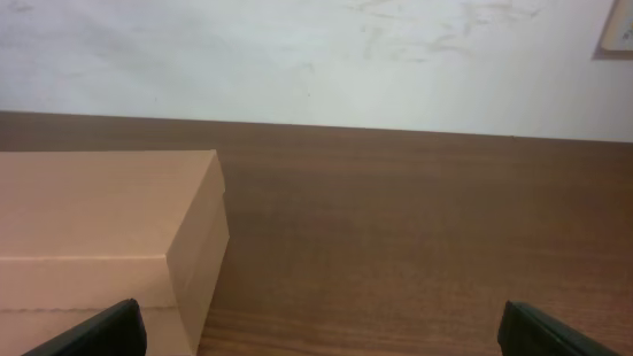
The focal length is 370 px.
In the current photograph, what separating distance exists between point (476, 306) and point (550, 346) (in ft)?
0.842

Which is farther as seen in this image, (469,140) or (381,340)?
(469,140)

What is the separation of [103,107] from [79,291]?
1.728 ft

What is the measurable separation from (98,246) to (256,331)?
5.15 inches

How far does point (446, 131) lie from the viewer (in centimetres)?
60.9

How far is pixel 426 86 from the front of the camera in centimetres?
57.5

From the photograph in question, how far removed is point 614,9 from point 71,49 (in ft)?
2.640

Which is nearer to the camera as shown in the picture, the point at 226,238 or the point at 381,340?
the point at 381,340

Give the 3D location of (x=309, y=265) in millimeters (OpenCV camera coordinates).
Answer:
(-6, 82, 345)

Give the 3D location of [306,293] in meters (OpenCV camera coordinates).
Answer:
(-0.009, 0.098, 0.317)

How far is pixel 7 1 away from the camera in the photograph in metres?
0.581

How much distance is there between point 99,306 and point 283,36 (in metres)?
0.447

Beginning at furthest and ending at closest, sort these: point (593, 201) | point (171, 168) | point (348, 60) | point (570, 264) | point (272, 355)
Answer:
point (348, 60)
point (593, 201)
point (570, 264)
point (171, 168)
point (272, 355)

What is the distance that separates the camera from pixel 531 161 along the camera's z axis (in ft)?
1.714

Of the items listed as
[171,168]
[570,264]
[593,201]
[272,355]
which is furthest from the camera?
[593,201]

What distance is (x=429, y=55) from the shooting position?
550 millimetres

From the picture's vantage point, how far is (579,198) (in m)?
0.444

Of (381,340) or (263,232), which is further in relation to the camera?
(263,232)

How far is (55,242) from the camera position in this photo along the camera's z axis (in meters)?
0.223

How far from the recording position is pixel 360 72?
57.5 centimetres

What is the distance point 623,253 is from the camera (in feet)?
1.179

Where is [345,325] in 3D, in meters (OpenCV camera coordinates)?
(0.023, 0.116, 0.289)

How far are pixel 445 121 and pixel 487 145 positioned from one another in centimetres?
7.6
